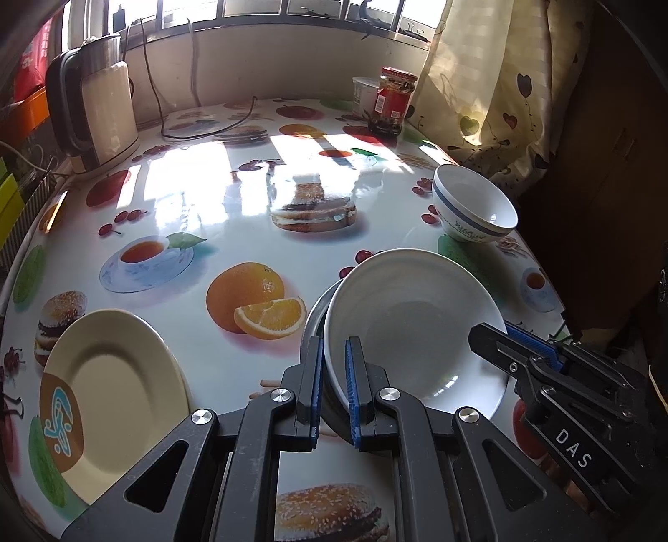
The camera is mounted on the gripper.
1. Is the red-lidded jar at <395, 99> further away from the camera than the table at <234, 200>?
yes
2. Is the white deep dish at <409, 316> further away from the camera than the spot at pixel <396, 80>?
no
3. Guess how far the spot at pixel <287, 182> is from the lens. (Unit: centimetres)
Somewhere near 28.8 centimetres.
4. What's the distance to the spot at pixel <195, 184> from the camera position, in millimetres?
Roughly 266 millimetres.
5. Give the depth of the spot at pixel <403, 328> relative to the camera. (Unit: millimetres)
Estimated at 156 millimetres.
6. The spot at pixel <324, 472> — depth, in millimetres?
About 132 millimetres from the camera.
